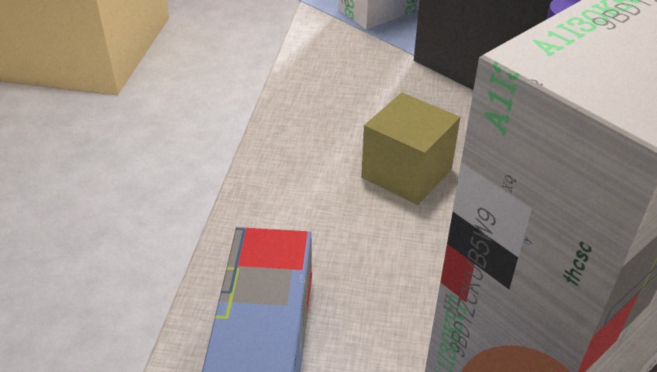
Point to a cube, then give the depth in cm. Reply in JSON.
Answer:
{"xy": [409, 147], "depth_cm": 43.1}

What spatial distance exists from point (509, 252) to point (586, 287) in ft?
0.087

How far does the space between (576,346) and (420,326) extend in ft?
0.557

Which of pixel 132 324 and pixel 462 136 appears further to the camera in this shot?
pixel 132 324

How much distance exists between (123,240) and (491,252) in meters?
1.418

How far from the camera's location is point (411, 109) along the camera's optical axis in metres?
0.456

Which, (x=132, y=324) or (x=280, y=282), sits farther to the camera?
(x=132, y=324)

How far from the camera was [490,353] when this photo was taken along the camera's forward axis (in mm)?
175

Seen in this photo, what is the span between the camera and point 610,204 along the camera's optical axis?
0.611 feet

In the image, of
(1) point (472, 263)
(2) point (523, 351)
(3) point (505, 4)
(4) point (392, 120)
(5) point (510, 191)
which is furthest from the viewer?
(3) point (505, 4)

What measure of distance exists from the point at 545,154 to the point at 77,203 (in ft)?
5.165

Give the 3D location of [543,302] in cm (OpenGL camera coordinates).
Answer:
(6.6, -3.6, -22.3)

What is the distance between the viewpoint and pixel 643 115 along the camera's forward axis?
0.583 ft

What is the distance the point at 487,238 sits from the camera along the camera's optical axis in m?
0.230

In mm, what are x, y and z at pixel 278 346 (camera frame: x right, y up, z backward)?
(-23, -72, -331)

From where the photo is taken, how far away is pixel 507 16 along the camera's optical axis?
48.9cm

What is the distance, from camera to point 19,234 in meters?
1.570

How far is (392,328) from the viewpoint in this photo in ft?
1.266
